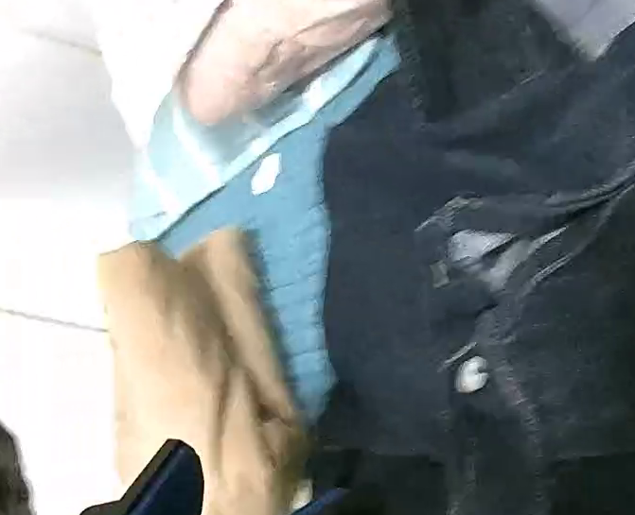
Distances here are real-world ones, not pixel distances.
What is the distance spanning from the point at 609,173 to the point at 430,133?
0.10 meters

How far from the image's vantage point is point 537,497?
202 mm

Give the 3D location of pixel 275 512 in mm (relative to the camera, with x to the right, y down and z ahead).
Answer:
(-34, 176, 379)

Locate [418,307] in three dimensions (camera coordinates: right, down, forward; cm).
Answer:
(4.9, 2.4, 27.6)

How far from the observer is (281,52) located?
42.8 cm

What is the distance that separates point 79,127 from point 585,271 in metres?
0.78

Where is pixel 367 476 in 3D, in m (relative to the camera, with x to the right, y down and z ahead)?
(0.025, 0.121, 0.306)

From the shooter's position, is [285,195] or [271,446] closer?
[271,446]

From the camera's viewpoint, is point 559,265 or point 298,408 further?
point 298,408

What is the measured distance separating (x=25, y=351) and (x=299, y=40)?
549mm

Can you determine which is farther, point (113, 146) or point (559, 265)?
point (113, 146)

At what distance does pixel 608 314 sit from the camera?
174mm

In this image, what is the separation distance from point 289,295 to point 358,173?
0.480ft

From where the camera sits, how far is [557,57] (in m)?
0.24

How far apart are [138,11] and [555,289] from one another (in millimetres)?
400

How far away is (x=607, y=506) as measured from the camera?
175 millimetres

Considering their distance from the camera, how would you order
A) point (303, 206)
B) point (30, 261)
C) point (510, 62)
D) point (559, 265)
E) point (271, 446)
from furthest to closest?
point (30, 261) > point (303, 206) > point (271, 446) > point (510, 62) > point (559, 265)

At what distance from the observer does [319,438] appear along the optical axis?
0.34 metres

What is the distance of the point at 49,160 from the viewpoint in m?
0.76

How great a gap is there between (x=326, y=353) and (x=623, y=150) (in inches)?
8.88

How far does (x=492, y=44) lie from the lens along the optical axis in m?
0.25

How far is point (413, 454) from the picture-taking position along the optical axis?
0.27 meters

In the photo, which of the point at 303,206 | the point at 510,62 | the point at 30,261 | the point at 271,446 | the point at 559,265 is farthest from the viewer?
the point at 30,261
